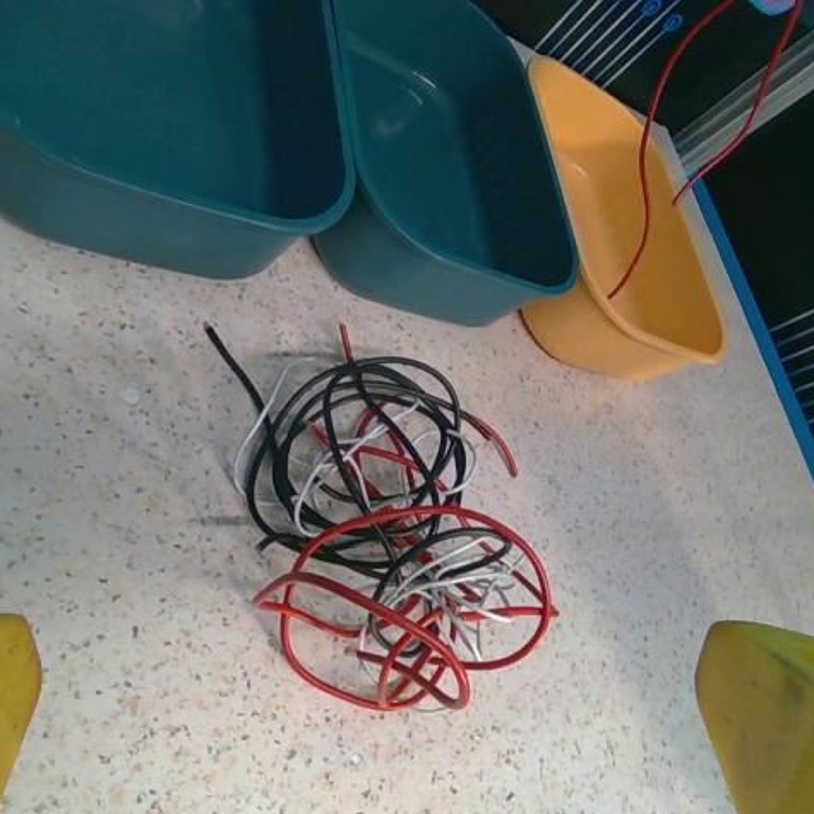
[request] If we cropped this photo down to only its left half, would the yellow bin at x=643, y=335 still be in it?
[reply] no
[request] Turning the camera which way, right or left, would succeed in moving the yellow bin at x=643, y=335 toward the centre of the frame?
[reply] right
